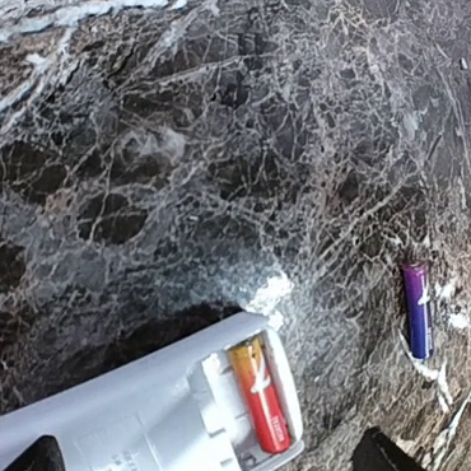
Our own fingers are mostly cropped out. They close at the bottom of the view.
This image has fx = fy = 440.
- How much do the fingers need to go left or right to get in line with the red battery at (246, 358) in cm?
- 1.1 cm to the right
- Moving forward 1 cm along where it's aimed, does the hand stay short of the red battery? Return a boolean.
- True
